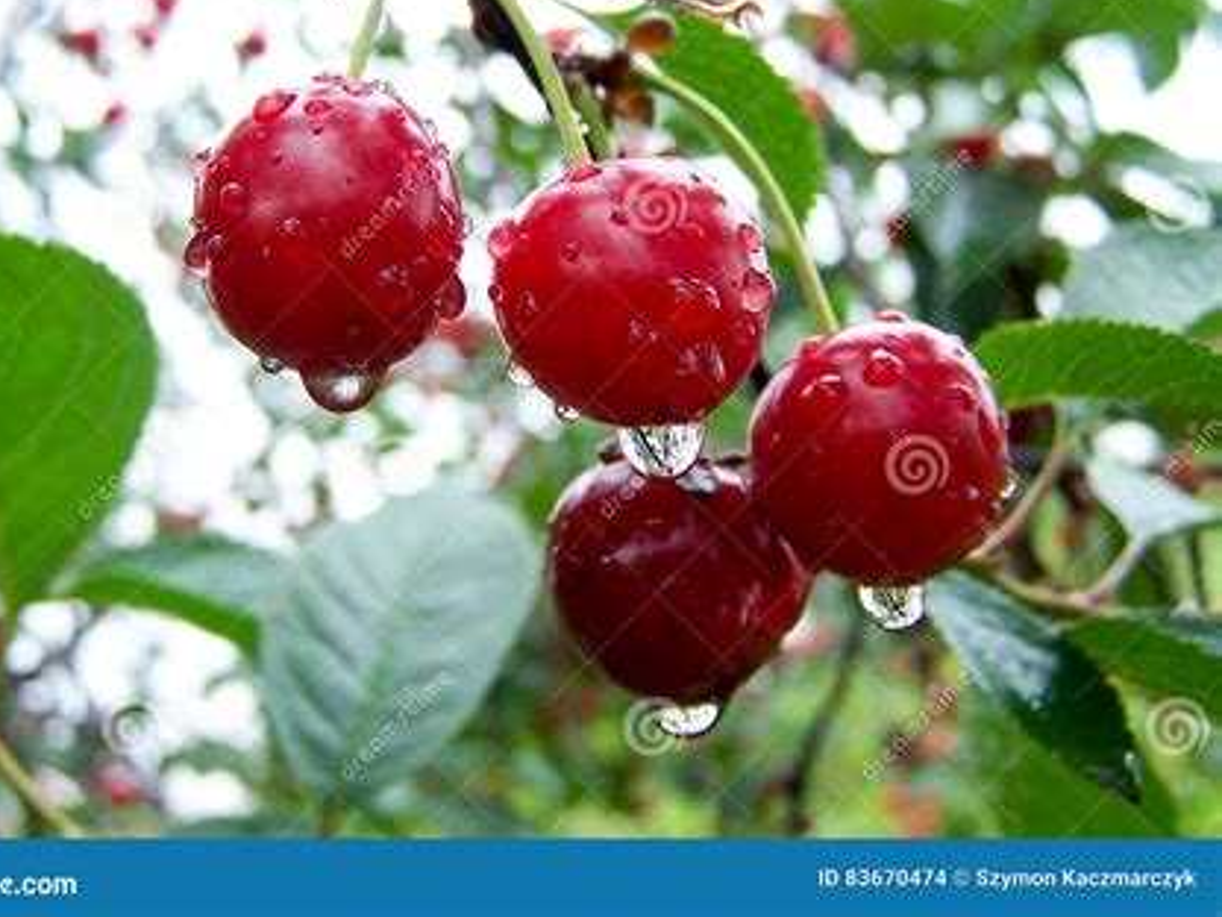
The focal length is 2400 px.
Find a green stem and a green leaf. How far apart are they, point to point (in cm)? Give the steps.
Green stem: at (762, 183), depth ~ 19.7 cm
Green leaf: at (13, 383), depth ~ 23.3 cm
Offset in the image plane ~ 7.1 cm
Depth offset = 23.3 - 19.7 = 3.6 cm
Straight-line distance = sqrt(offset in the image plane**2 + depth offset**2) = sqrt(7.1**2 + 3.6**2) = 8.0 cm
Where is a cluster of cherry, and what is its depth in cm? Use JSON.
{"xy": [624, 360], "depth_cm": 17.3}
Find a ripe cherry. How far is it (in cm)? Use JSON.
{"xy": [330, 233], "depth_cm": 17.2}
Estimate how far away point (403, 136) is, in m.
0.177
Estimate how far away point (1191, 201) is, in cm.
33.1
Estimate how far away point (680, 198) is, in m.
0.176
